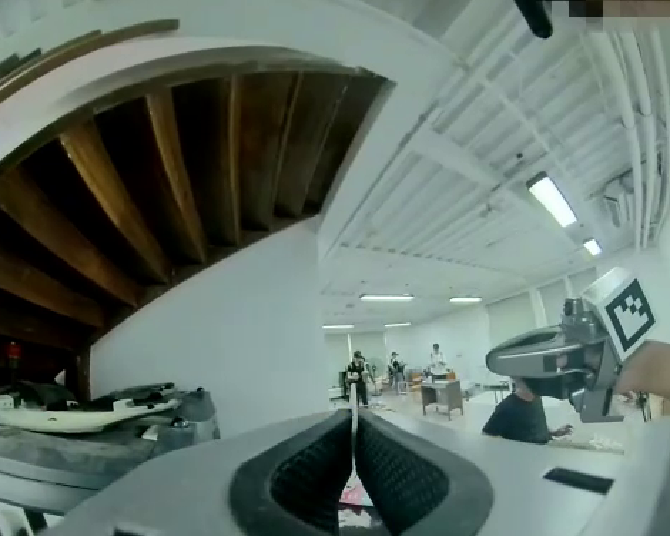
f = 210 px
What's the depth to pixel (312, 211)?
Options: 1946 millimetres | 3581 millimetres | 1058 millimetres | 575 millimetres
1946 millimetres
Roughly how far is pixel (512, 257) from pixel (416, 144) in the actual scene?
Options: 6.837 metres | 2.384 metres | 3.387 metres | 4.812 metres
3.387 metres
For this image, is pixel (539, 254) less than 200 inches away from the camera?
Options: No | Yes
Yes
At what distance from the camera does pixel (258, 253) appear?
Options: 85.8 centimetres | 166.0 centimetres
166.0 centimetres
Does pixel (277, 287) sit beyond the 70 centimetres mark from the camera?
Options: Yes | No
Yes
